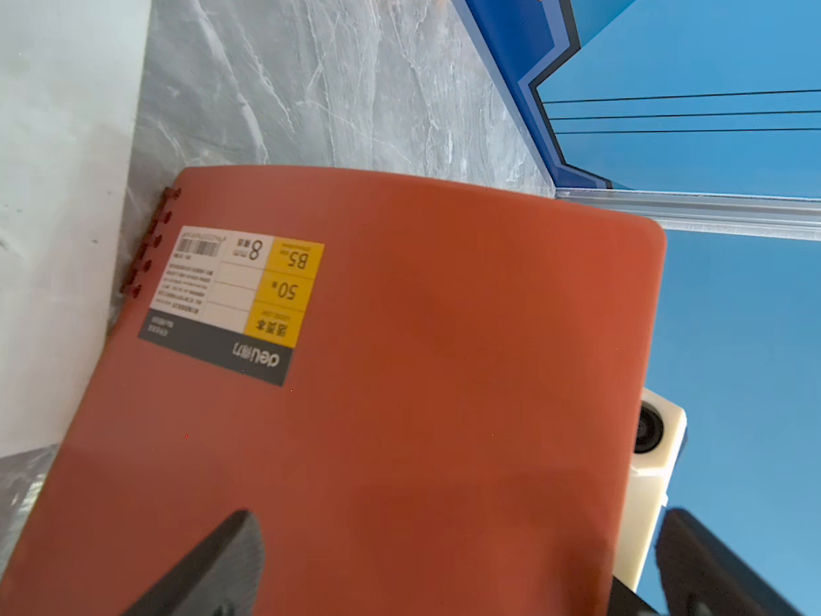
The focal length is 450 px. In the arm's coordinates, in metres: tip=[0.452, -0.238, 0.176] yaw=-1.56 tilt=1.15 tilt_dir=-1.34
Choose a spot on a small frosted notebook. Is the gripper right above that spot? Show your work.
Small frosted notebook: at (372, 366)
Where the gripper would land: (64, 383)
Offset right in the image ~ 0.025 m
Offset up in the image ~ 0.018 m
Image right, in the arm's axes = (cos(yaw), sin(yaw)) = (cos(-1.56), sin(-1.56)) = (0.011, -1.000)
Image up, in the arm's axes = (-sin(yaw), cos(yaw)) = (1.000, 0.011)
Move = offset right * image right + offset up * image up = 0.025 * (0.011, -1.000) + 0.018 * (1.000, 0.011) = (0.018, -0.025) m
Target = tip + move = (0.452, -0.238) + (0.018, -0.025) = (0.470, -0.263) m
Length of the move = sqrt(0.018**2 + (-0.025)**2) = 0.031 m
Lined up (within 0.02 m)? 0.031 >= 0.02, so no
